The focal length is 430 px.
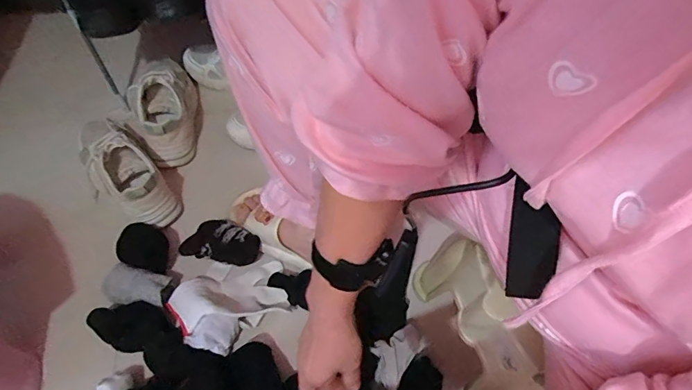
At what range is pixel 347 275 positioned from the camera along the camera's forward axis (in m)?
0.418

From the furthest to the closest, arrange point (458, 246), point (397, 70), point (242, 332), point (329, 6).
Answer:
point (242, 332) > point (458, 246) > point (329, 6) > point (397, 70)

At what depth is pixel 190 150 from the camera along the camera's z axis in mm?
810

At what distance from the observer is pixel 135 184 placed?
74.4 cm

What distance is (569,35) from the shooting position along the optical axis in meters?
0.193

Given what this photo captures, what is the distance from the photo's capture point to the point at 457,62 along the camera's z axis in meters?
0.254

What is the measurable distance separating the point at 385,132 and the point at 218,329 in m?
0.441

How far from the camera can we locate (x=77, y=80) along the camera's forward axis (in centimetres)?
94.0

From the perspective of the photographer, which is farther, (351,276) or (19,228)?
(19,228)

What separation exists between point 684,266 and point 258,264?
59.9cm

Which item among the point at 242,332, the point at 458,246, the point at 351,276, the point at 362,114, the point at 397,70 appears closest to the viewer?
the point at 397,70

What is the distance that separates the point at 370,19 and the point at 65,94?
89.6cm

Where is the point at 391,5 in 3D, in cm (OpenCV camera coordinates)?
(2.6, -10.8, 24.7)

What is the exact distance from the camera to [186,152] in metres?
0.805

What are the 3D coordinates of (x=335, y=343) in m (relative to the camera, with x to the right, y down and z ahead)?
(-0.011, 0.161, 0.466)

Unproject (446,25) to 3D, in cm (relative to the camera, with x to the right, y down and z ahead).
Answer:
(5.5, -9.3, 23.7)

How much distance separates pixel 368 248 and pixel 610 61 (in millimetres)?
256

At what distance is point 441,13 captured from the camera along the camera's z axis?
0.232 metres

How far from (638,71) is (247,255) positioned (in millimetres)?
594

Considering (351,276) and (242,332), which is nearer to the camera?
(351,276)

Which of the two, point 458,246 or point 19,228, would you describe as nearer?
point 458,246

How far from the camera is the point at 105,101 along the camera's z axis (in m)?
0.947

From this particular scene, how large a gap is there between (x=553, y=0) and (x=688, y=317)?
6.15 inches
